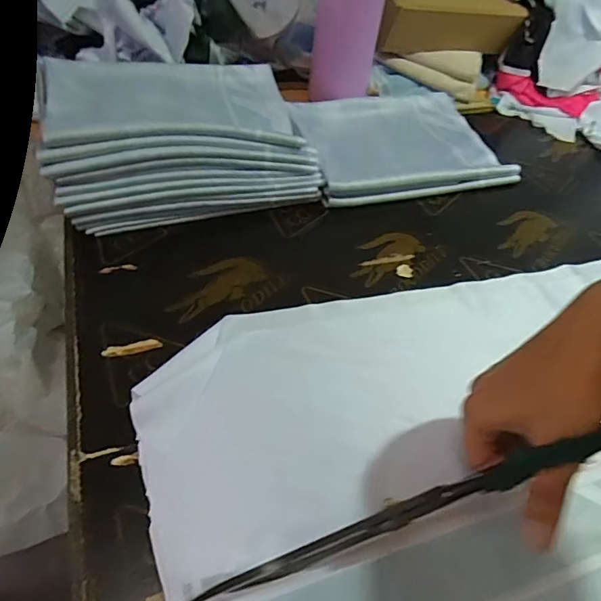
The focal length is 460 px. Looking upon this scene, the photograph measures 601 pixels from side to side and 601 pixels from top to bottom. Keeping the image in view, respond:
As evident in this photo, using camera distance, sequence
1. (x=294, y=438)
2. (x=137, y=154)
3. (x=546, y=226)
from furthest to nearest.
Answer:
1. (x=546, y=226)
2. (x=137, y=154)
3. (x=294, y=438)

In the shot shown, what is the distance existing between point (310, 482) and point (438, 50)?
27.82 inches

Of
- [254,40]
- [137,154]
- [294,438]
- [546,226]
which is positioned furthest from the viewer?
[254,40]

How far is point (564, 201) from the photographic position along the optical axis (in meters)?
0.64

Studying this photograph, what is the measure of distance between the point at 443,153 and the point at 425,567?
1.731 ft

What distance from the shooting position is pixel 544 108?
2.633 feet

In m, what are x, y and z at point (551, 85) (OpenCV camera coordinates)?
(0.439, -0.375, 0.801)

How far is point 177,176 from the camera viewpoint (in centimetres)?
49.1

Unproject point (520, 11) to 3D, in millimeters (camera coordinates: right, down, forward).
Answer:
(358, -470, 745)

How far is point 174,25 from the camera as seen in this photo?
645 mm

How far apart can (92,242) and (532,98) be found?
0.76 meters

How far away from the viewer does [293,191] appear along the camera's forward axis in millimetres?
554

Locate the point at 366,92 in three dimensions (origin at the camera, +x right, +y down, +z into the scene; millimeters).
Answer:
(109, -343, 757)

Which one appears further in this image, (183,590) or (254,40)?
(254,40)

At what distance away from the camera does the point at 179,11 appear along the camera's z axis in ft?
2.08

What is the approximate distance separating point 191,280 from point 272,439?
7.45 inches

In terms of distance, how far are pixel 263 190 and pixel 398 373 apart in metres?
0.26

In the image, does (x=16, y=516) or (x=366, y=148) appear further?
(x=366, y=148)

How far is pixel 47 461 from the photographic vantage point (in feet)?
1.46

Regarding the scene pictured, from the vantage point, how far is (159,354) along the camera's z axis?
41.3 centimetres

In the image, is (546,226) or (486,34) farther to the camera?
(486,34)

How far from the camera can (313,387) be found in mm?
405

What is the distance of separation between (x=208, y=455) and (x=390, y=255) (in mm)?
303
